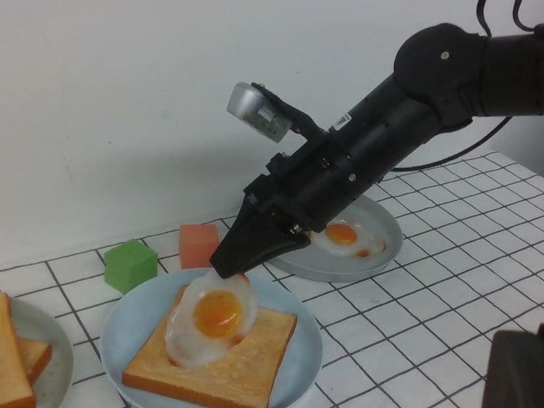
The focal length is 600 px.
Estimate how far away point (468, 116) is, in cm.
43.8
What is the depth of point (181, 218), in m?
0.678
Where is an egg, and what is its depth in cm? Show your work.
Position in the image: (212, 317)
Opposite edges: (179, 302), (242, 339)
Apparent span = sqrt((242 - 179)^2 + (339 - 302)^2) = 73 px
Physical span: about 6.1 cm
Depth = focal length * physical span / apparent span = 600 * 6.1 / 73 = 50.1 cm
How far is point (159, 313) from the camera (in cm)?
55.2
